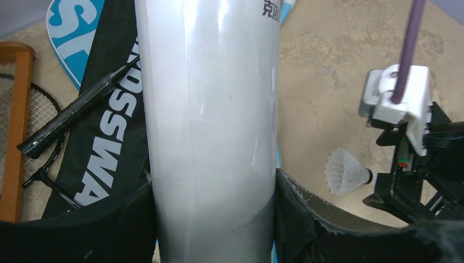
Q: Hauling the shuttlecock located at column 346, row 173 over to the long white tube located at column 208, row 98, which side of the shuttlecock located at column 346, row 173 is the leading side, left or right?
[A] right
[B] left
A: B
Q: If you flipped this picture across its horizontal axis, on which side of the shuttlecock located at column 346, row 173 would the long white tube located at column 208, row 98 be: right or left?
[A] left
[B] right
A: A
